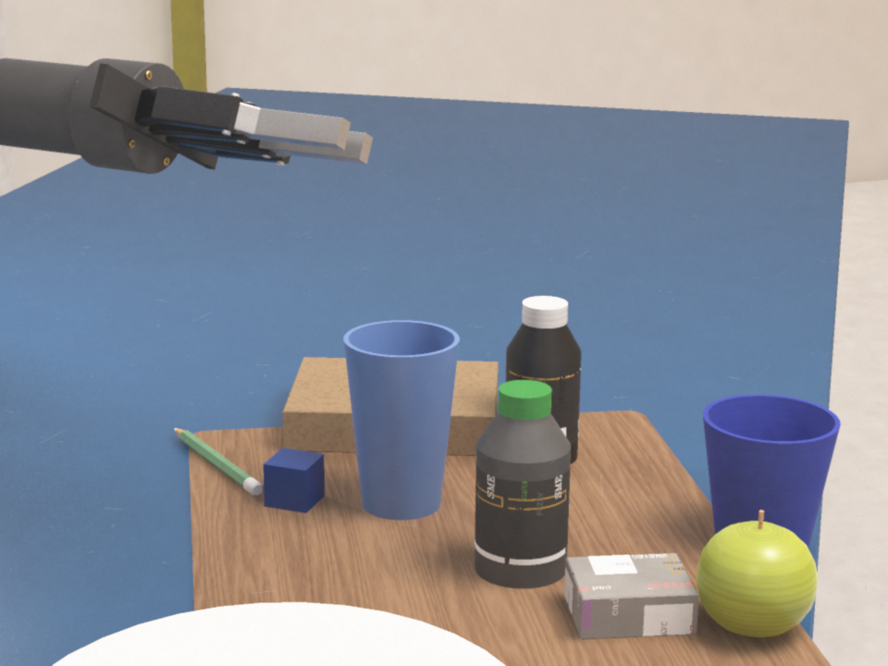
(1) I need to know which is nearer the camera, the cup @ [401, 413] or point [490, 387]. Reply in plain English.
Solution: The cup @ [401, 413] sits closer.
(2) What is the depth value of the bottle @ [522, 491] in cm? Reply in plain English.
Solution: The depth is 95 centimeters.
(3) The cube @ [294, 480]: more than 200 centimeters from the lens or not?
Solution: No.
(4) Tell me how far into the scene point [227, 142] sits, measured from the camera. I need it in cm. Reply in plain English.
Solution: Roughly 93 centimeters from the viewpoint.
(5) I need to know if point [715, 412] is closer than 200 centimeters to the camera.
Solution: Yes.
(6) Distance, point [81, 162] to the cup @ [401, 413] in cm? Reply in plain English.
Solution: About 110 centimeters.
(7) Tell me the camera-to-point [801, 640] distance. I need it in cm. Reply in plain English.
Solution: Estimated at 92 centimeters.
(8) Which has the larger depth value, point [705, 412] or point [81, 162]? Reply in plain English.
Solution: Point [81, 162], it's more distant.
